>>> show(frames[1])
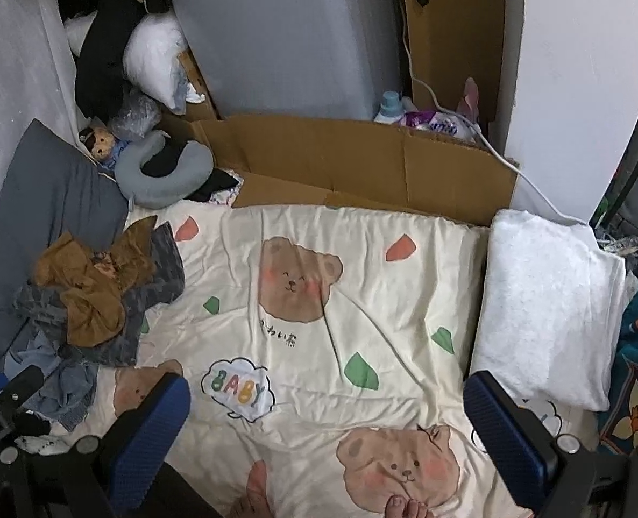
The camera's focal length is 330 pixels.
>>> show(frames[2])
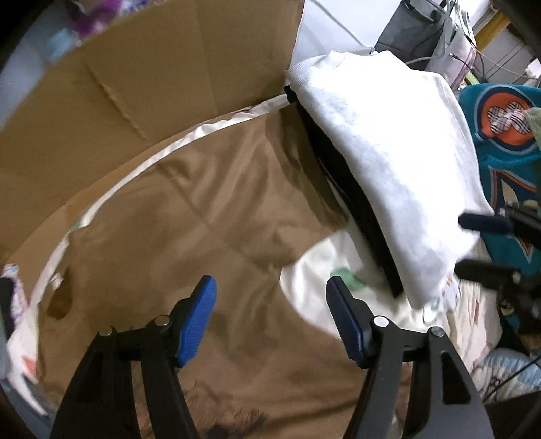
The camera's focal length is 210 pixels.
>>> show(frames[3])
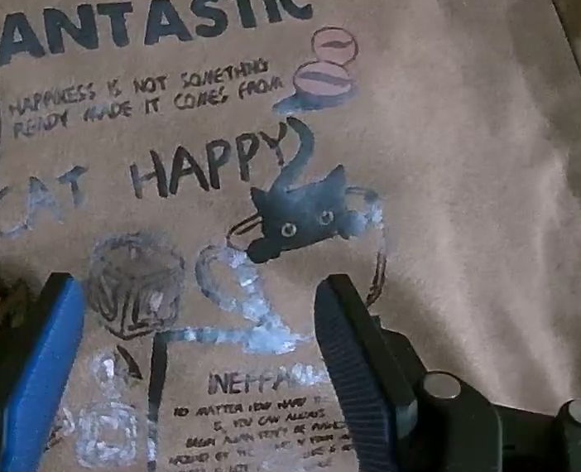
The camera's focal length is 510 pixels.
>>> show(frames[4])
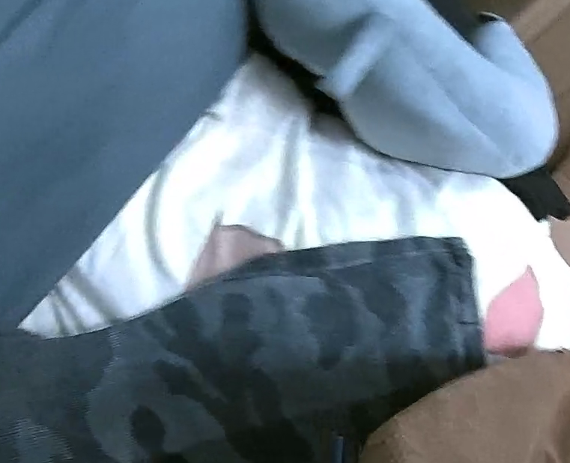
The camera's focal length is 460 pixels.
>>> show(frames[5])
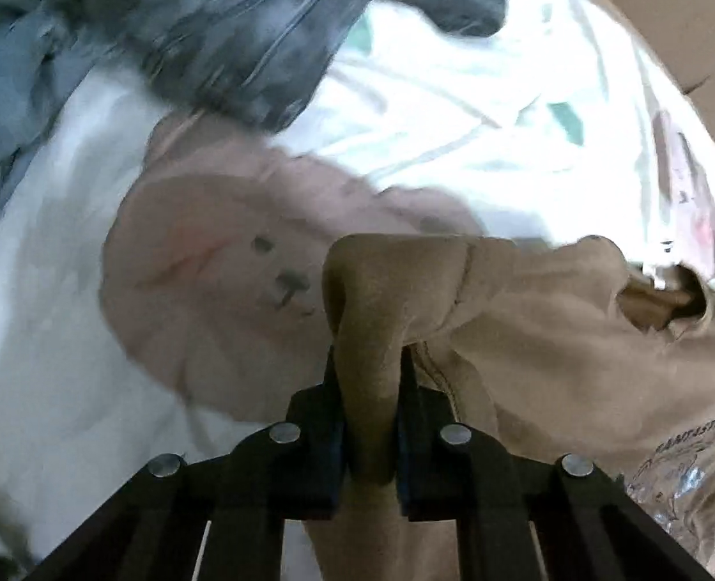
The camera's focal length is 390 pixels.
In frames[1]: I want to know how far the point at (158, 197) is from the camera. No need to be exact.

That's 835 millimetres.

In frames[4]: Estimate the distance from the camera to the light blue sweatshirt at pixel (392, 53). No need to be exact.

Close to 224 millimetres.

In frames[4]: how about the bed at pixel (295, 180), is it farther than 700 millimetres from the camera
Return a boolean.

False

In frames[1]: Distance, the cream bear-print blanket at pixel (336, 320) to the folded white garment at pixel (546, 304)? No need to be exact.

Just about 409 millimetres.

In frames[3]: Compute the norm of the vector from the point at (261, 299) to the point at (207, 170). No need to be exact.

Somewhere around 43 millimetres.

